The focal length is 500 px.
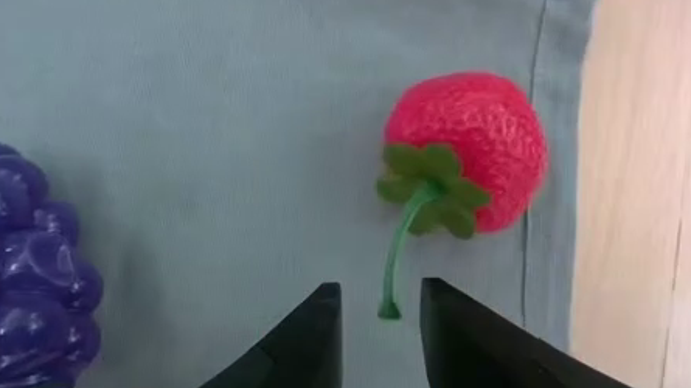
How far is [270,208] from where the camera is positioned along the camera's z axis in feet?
0.442

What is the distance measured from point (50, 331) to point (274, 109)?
7.8 cm

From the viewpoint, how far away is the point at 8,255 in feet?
0.308

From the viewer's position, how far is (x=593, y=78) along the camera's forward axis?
0.497 feet

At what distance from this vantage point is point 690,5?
160 mm

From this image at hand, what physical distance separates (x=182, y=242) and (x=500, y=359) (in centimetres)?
9.0

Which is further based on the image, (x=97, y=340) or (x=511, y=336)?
(x=97, y=340)

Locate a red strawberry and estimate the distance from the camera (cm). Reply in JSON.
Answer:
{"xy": [475, 146], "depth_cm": 11.1}

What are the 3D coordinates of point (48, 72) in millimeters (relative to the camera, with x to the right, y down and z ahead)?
(-81, -33, 135)

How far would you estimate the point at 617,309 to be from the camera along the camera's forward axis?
0.140 meters

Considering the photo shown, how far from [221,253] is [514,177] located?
75 millimetres

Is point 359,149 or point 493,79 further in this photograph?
point 359,149

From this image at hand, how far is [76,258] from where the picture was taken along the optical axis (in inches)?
4.01

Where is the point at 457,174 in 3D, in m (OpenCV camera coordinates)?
(0.025, -0.004, 0.113)

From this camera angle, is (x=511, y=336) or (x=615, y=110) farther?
(x=615, y=110)

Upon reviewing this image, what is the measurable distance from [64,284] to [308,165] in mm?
66

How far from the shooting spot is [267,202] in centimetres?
13.5

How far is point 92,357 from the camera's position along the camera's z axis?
0.099 m
